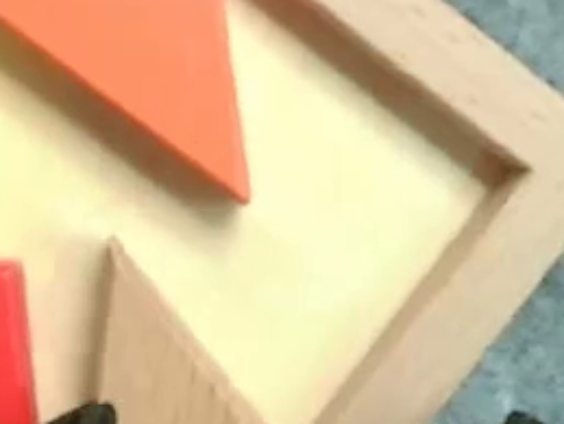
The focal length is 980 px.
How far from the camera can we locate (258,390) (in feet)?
0.432

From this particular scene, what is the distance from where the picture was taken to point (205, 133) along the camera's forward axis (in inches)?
4.74

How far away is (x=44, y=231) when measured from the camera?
126 mm

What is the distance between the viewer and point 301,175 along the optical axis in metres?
0.131

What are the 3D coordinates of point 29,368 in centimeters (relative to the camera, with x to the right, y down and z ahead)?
(-3.2, 2.0, 12.3)

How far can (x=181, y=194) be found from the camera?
5.07 inches

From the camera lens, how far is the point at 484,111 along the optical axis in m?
0.127

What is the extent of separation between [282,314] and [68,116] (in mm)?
39

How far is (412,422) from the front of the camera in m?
0.129

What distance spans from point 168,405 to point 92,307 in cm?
1.7

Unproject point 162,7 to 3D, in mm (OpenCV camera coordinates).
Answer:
(-15, -25, 119)

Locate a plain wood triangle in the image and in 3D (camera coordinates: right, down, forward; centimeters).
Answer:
[173, 414], at (-1.4, 2.6, 12.5)

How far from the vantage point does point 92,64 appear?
118 millimetres

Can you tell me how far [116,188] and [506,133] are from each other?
0.050 m

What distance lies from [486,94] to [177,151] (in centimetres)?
3.9
